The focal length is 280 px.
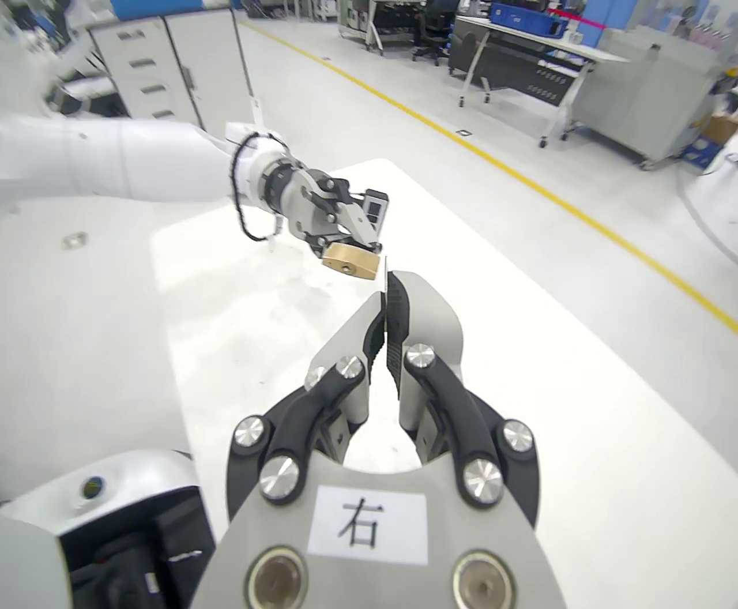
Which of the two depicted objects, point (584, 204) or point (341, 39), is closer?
point (584, 204)

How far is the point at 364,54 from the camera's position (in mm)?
3913

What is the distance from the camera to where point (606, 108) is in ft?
7.349

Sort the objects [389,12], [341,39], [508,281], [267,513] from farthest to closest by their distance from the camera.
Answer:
[341,39] → [389,12] → [508,281] → [267,513]

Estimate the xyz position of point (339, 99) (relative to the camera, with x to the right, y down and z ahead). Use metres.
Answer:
(-0.365, -2.071, 2.895)

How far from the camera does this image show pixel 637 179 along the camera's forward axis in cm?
208.4

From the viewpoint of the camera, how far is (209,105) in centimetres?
196.3

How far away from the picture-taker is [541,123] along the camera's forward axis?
2.620m

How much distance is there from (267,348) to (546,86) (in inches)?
118.99

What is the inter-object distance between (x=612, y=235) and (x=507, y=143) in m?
1.194

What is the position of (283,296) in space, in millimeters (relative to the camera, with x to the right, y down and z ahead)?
(-158, 9, 482)

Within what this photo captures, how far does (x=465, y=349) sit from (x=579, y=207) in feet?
6.577

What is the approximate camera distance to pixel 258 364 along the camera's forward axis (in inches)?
16.16

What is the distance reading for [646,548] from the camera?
0.888 ft

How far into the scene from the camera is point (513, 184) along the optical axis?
1973 millimetres

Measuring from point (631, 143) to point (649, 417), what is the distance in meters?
2.979

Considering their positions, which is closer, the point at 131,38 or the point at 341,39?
the point at 131,38
